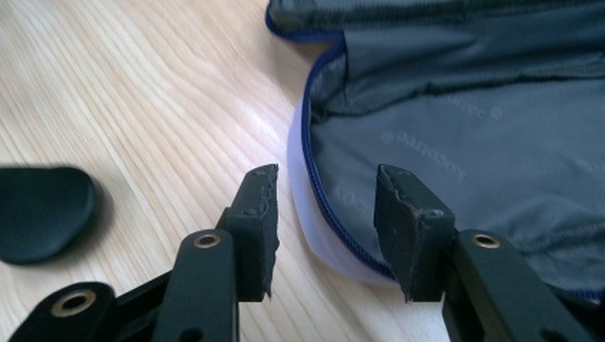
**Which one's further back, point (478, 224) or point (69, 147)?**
point (69, 147)

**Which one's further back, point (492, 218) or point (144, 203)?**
point (144, 203)

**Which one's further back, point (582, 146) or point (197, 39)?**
point (197, 39)

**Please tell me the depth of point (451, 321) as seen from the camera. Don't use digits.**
seven centimetres

